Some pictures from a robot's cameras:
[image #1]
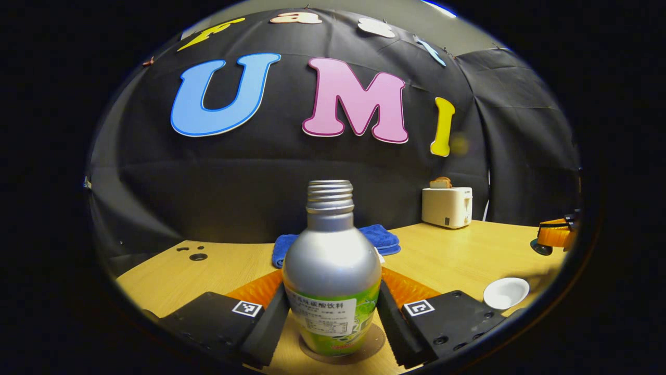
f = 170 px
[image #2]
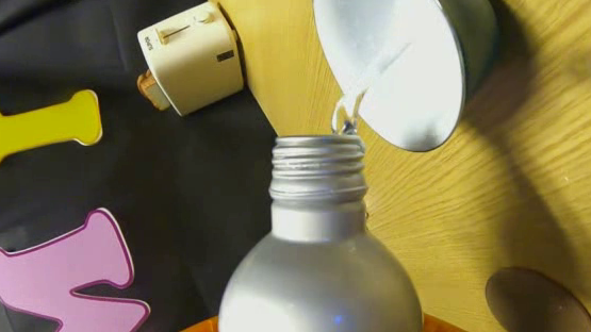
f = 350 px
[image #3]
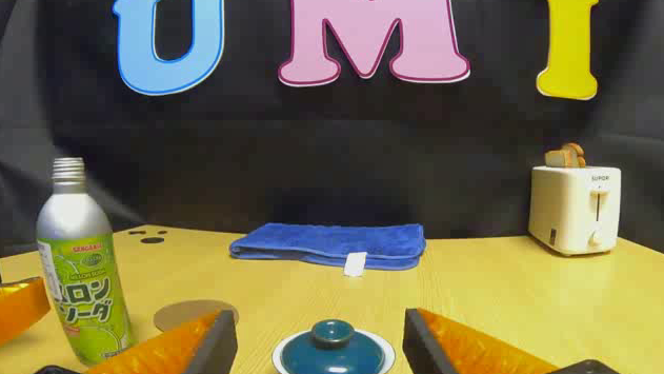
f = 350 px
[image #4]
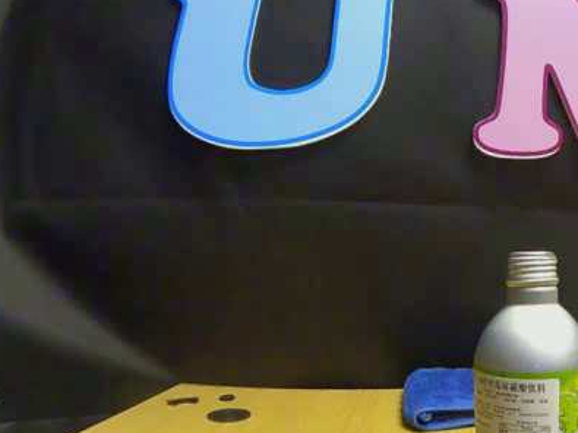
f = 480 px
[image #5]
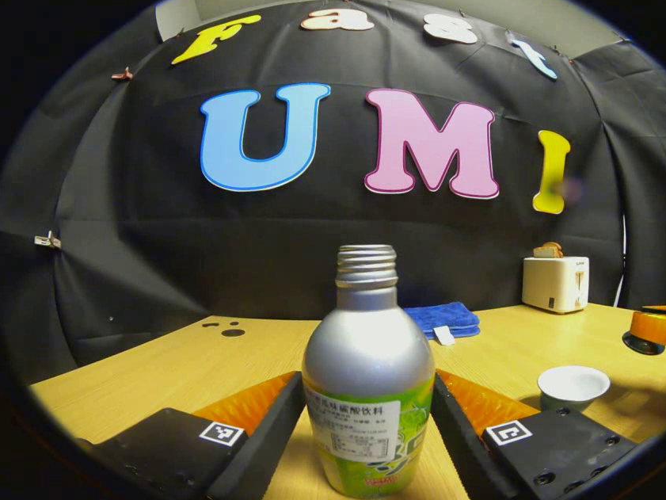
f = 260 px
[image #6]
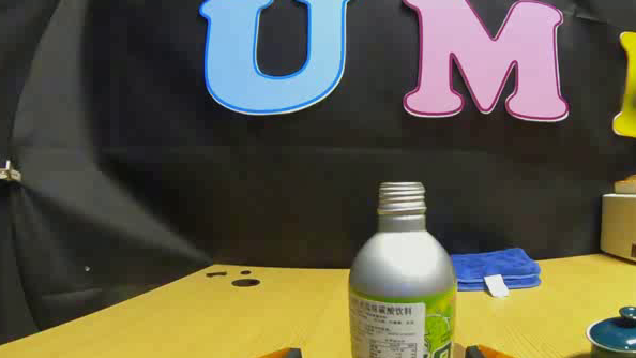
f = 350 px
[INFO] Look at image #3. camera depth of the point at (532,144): 62.2 cm
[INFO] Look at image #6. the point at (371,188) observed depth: 65.4 cm
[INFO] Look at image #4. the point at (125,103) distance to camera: 62.2 cm
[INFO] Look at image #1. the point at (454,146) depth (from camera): 62.5 cm
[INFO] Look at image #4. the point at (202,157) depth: 60.3 cm
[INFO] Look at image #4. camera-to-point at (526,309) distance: 19.2 cm
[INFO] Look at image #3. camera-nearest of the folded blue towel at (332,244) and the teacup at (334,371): the teacup
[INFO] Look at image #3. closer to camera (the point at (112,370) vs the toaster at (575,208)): the point at (112,370)
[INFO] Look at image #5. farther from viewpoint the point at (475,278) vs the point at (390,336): the point at (475,278)
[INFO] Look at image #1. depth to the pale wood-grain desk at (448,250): 33.6 cm
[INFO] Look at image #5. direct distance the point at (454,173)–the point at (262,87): 54.9 cm
